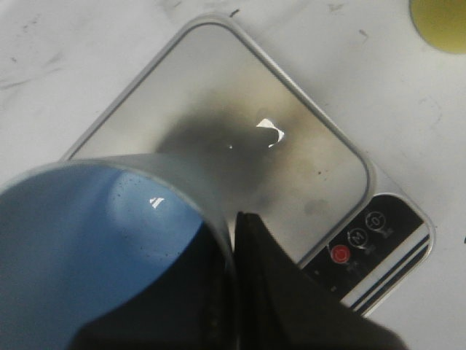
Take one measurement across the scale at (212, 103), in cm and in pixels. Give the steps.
Physical size ≈ 19.4 cm
Opposite edges: (135, 78), (377, 302)
Size in the image = sqrt((377 - 135)^2 + (302 - 78)^2) = 330 px
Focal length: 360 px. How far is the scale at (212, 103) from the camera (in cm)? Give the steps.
Depth = focal length * physical size / size in the image = 360 * 19.4 / 330 = 21.2 cm
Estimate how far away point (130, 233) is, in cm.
19.3
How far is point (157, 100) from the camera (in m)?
0.201
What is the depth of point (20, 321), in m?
0.127
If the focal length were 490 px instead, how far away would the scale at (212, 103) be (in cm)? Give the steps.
Depth = focal length * physical size / size in the image = 490 * 19.4 / 330 = 28.8 cm
